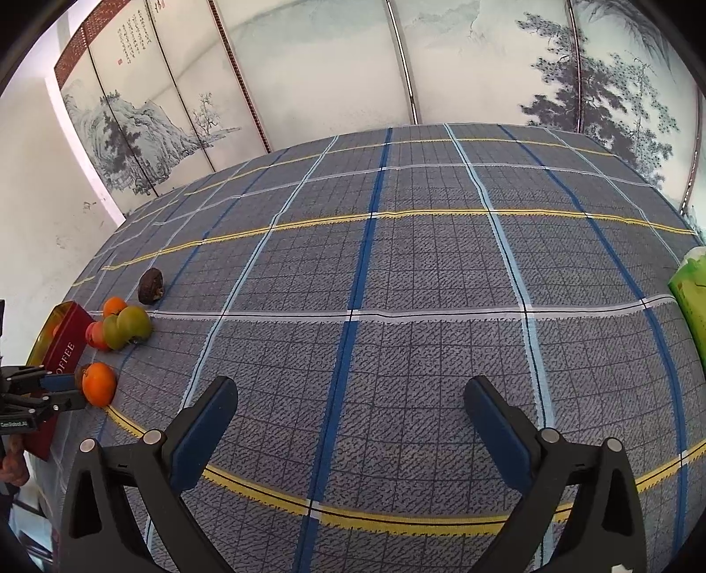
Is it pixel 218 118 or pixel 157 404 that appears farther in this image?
pixel 218 118

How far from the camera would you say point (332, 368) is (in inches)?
5.64

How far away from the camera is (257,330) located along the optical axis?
6.88 inches

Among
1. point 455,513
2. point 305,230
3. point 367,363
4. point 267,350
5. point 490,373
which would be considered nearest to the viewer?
point 455,513

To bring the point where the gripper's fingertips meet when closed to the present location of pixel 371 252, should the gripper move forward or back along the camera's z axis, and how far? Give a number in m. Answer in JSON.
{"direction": "forward", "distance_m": 0.069}

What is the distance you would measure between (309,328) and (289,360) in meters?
0.024

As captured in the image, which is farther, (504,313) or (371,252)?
(371,252)

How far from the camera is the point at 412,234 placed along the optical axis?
0.659ft

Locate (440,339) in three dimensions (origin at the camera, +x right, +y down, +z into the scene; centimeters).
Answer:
(4.7, 2.1, 13.8)

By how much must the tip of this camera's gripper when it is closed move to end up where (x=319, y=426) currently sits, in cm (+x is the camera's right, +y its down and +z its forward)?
(-1.7, 2.6, -0.6)

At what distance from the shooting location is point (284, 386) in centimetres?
14.3

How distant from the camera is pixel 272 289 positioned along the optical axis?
19.9 centimetres

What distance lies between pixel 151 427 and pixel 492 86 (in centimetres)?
89.9

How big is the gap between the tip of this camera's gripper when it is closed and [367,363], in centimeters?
1.3

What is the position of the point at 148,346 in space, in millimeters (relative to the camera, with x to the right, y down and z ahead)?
(-185, 42, 193)

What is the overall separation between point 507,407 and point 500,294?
8.7 centimetres

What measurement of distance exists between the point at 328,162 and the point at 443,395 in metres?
0.351

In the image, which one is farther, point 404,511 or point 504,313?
point 504,313

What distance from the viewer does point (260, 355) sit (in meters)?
0.160

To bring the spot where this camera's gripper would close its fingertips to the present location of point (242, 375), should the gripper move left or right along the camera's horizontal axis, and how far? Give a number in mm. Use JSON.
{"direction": "left", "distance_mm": 68}

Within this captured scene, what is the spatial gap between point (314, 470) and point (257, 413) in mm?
47

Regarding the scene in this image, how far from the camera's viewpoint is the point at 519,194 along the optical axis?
0.210 meters

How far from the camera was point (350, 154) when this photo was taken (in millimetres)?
365

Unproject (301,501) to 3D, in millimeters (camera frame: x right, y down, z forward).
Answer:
(-23, 93, 98)

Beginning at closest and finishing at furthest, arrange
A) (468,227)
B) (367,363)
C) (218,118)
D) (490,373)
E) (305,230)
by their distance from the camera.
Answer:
1. (490,373)
2. (367,363)
3. (468,227)
4. (305,230)
5. (218,118)

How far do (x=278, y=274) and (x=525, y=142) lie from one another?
403 mm

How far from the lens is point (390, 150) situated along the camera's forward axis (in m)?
0.343
